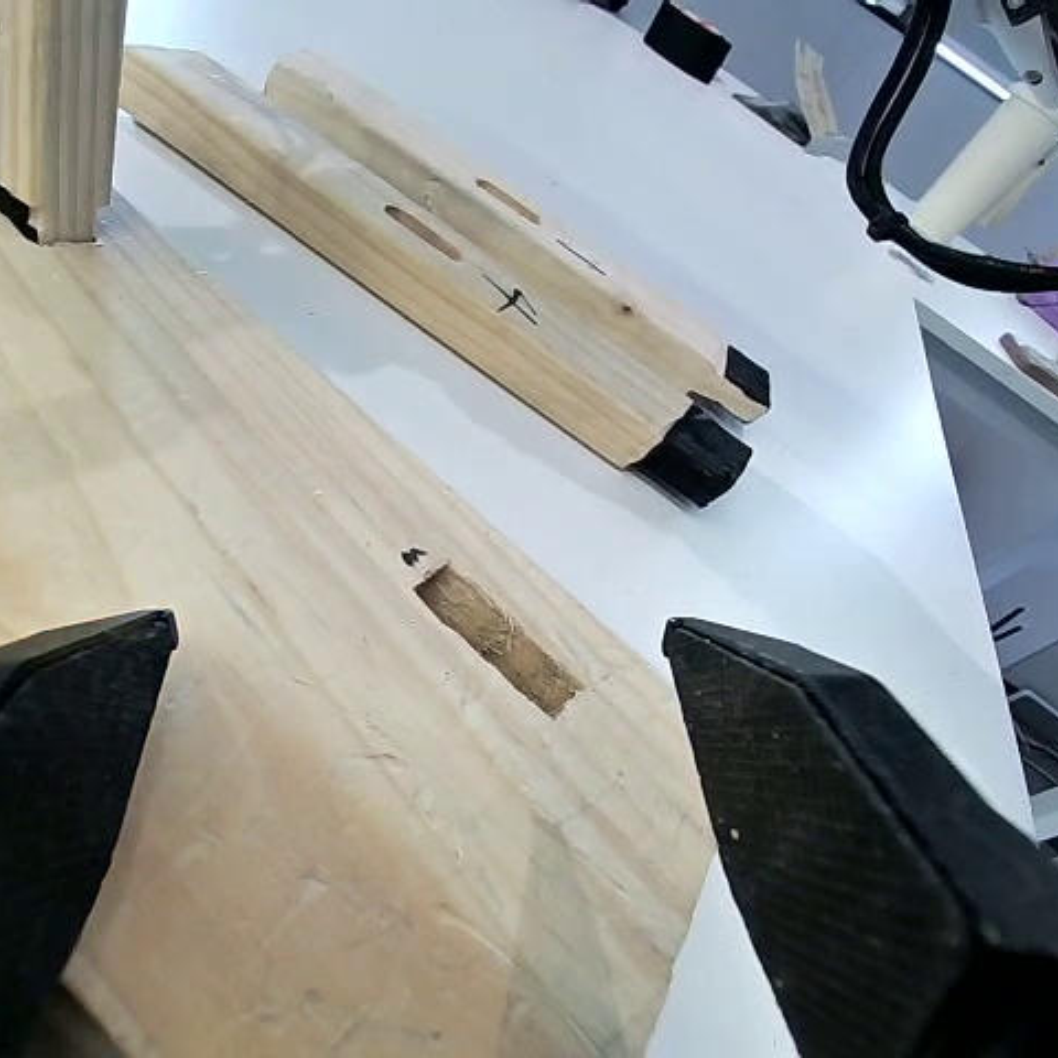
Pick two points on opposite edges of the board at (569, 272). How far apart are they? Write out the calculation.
Physical size ≈ 23.9 cm
Edges: (276, 64), (764, 411)
Size in pixels = √((764 − 276)² + (411 − 64)²) = 599 px
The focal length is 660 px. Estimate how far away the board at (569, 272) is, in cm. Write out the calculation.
Depth = focal length × physical size / size in pixels = 660 × 23.9 / 599 = 26.3 cm
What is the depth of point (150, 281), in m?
0.170
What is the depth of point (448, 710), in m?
0.115
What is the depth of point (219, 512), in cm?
12.4
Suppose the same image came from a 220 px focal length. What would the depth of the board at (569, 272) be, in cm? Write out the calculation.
Depth = focal length × physical size / size in pixels = 220 × 23.9 / 599 = 8.8 cm
